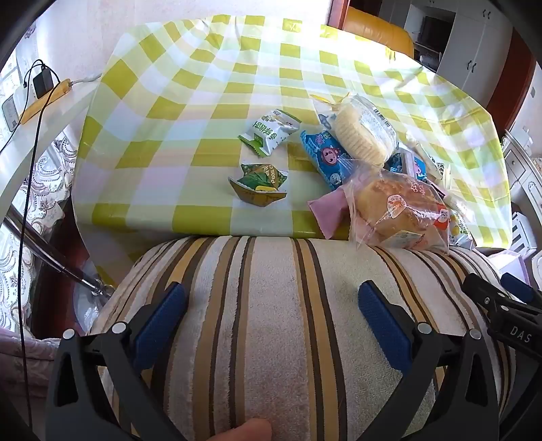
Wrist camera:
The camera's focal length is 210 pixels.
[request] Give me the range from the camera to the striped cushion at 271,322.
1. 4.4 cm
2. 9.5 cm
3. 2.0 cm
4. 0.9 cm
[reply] 2.
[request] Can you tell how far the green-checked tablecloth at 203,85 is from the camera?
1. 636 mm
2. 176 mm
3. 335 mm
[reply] 3.
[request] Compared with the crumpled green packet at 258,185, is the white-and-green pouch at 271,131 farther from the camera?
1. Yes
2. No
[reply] 1.
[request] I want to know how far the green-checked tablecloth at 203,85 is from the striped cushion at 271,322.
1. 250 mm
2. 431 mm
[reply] 2.
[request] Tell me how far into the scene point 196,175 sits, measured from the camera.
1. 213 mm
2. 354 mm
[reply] 1.
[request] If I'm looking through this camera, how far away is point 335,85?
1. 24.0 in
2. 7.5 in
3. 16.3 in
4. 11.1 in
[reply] 3.
